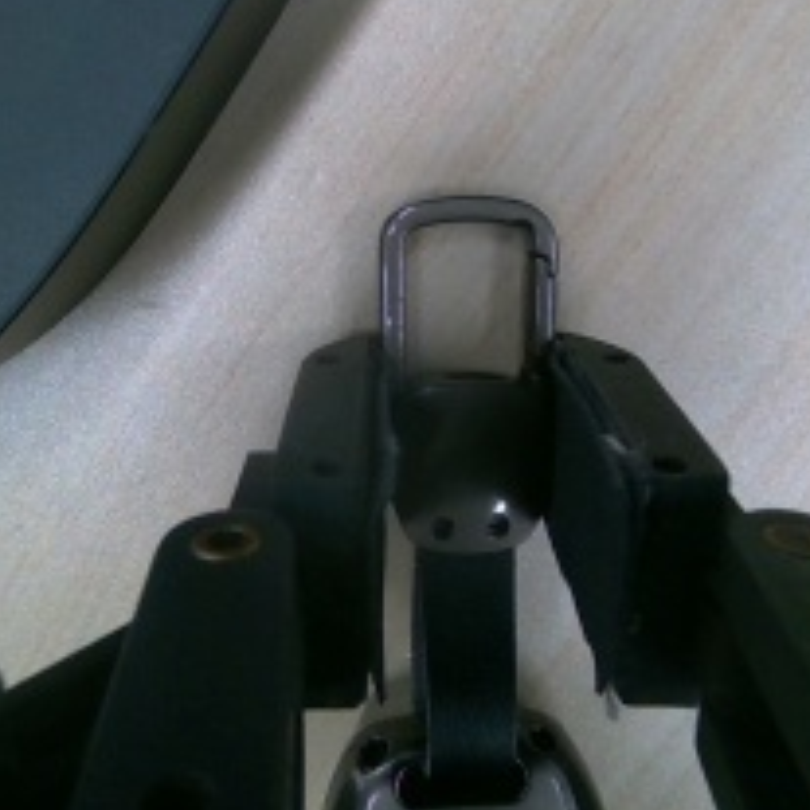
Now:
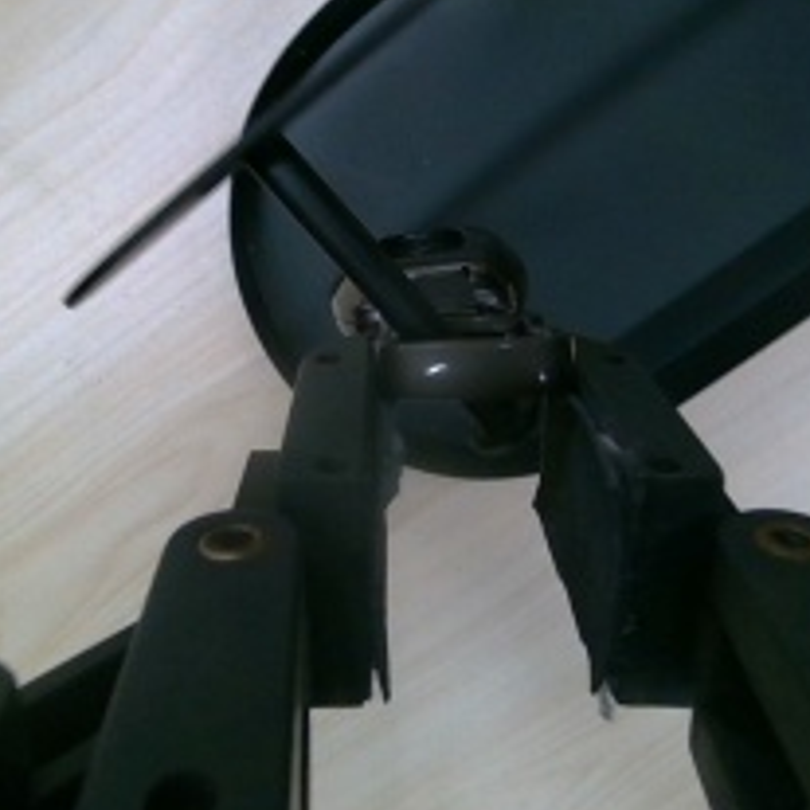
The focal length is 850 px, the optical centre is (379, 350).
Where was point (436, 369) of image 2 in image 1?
moved
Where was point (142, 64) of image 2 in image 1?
out of view
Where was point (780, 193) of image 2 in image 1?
out of view
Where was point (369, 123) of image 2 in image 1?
out of view
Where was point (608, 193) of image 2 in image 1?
out of view
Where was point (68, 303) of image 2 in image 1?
out of view
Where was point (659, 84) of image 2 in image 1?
out of view
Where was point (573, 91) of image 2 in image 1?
out of view
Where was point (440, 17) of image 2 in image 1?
out of view
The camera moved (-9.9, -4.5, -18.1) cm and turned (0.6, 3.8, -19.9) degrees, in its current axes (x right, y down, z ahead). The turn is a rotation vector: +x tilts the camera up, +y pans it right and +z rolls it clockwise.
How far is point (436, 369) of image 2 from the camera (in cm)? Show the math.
Same point in image 1: it moved, so can't triangulate
Estimated depth: about 11.2 cm
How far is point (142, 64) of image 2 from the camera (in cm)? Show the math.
Same point in image 1: out of view, so can't triangulate
Estimated depth: about 25.5 cm
